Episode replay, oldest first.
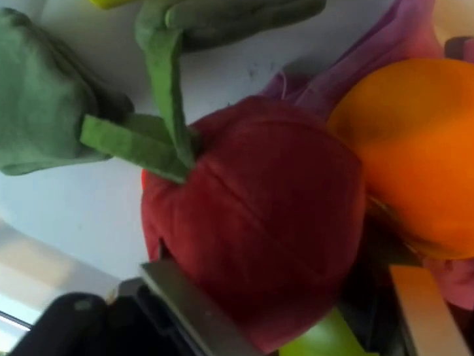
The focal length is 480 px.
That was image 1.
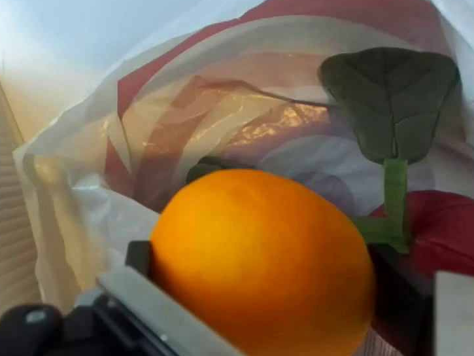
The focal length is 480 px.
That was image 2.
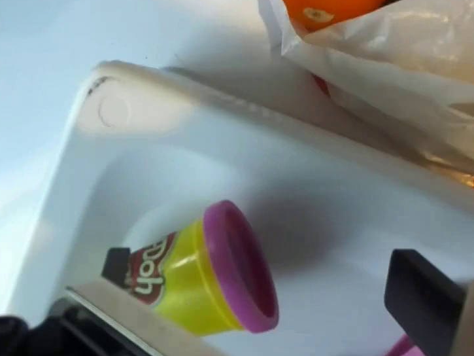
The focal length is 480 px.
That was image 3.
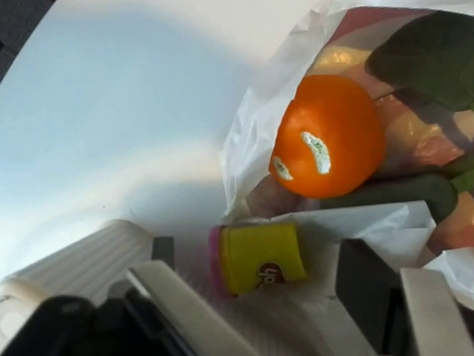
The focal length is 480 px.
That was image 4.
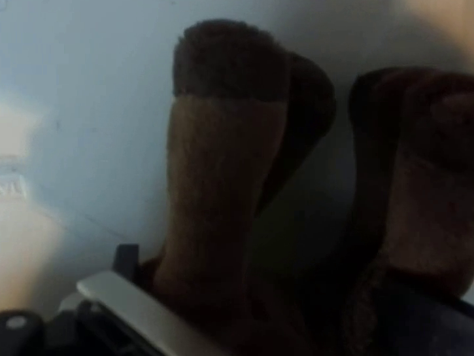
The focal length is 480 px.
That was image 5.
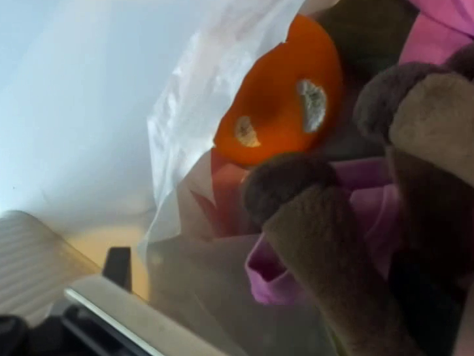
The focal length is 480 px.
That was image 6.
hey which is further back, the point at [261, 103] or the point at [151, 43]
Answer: The point at [151, 43]
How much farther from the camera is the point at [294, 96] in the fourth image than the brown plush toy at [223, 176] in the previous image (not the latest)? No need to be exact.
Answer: 16 cm
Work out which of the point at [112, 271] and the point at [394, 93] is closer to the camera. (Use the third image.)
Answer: The point at [112, 271]
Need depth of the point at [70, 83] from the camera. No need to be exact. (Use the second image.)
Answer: About 29 cm
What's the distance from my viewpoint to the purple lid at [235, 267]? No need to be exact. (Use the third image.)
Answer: About 16 cm
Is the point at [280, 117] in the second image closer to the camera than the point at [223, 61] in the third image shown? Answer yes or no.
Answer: Yes
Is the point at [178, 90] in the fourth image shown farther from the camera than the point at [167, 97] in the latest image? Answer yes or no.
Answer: Yes
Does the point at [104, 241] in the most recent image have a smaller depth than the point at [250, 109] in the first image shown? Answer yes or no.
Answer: No
